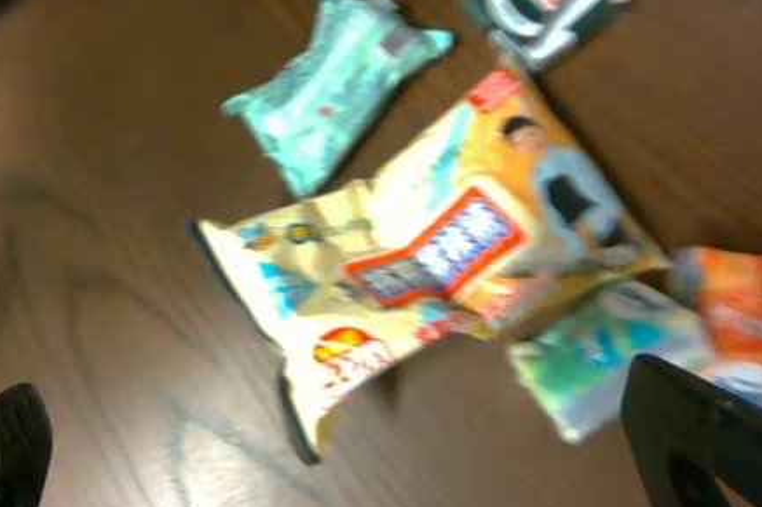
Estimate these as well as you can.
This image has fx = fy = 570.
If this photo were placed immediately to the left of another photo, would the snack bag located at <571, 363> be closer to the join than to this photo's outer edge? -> yes
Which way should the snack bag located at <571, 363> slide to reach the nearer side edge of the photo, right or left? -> right
